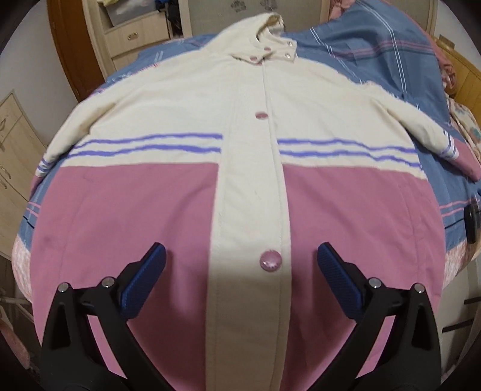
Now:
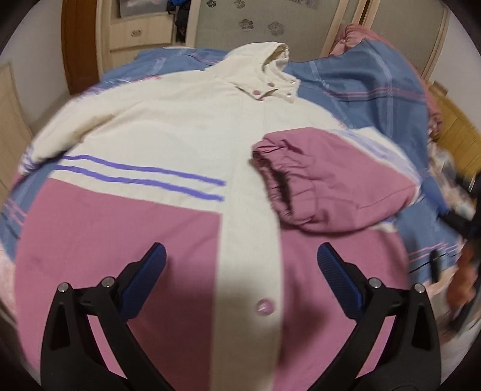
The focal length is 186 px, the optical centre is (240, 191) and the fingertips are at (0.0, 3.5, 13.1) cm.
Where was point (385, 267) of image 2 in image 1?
[415, 220]
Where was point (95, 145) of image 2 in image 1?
[100, 131]
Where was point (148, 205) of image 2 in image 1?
[146, 167]
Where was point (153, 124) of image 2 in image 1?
[153, 101]
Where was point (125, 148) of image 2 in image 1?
[127, 125]
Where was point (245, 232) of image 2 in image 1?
[244, 177]
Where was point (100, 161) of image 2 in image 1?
[105, 141]
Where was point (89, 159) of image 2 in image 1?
[94, 142]
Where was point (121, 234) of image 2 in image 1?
[120, 197]
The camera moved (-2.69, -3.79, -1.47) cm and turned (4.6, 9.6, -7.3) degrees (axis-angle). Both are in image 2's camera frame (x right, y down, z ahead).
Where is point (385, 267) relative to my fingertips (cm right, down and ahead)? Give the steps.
Same point in image 1: (415, 220)
Lens distortion: too large to triangulate
Depth by eye ≈ 18.0 cm
Right of the camera ≈ 19.8 cm
Down from the camera ≈ 10.3 cm
Offset = (right, down, depth) - fingertips = (19.8, 10.3, 18.0) - (0.0, 3.5, 13.1) = (19.8, 6.8, 4.9) cm
Between the fingers? no
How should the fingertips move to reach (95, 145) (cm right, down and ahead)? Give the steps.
Same point in image 1: (100, 131)
Lens distortion: too large to triangulate
Depth by eye ≈ 18.8 cm
Right of the camera ≈ -19.7 cm
Down from the camera ≈ -6.2 cm
Offset = (right, down, depth) - fingertips = (-19.7, -6.2, 18.8) - (0.0, 3.5, 13.1) = (-19.7, -9.7, 5.7) cm
Between the fingers? no
